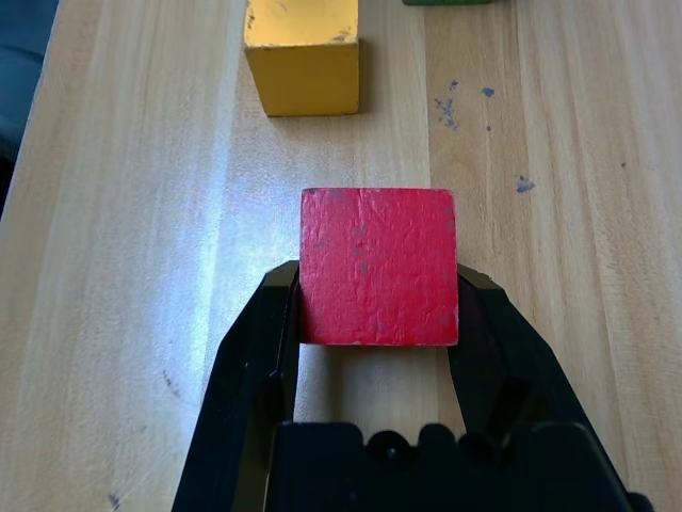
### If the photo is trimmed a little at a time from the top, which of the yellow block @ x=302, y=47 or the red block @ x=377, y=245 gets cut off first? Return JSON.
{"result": "the yellow block"}

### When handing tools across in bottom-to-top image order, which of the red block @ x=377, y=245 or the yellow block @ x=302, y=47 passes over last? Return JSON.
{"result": "the yellow block"}

